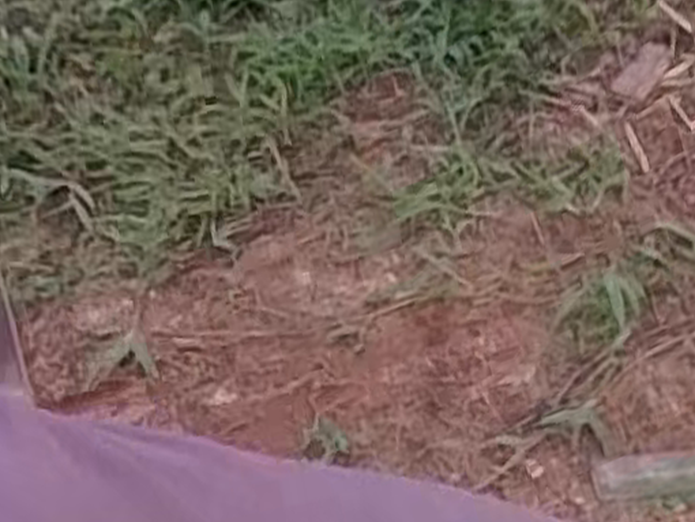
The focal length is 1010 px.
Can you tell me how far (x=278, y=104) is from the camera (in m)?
1.134

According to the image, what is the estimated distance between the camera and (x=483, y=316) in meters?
0.874

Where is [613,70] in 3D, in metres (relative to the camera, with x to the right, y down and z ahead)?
(0.326, -0.234, 1.227)

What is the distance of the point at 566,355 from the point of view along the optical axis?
82.8 cm

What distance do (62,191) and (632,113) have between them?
627mm

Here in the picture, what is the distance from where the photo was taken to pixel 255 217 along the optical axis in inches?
38.85

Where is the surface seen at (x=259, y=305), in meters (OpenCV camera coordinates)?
(-0.078, 0.040, 0.901)

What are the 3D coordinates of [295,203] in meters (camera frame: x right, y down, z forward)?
(-0.051, -0.056, 1.002)

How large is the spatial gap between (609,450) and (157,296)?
423 mm

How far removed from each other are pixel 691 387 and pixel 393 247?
11.86 inches

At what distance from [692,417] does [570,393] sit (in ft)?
0.324

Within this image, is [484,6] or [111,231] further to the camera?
[484,6]

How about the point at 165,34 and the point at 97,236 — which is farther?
the point at 165,34

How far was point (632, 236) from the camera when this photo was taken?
0.939 m

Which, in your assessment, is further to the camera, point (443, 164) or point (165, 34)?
point (165, 34)

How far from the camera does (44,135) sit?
3.781 feet

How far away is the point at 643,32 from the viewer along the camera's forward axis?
1290 millimetres

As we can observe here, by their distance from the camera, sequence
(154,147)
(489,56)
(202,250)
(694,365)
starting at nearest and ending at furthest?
(694,365), (202,250), (154,147), (489,56)

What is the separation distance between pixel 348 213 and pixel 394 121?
0.165m

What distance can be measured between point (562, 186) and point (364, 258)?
21.4 centimetres

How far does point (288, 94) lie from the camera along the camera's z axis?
1137mm

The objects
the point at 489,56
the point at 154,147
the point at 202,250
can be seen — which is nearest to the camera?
the point at 202,250

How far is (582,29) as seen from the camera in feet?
4.205
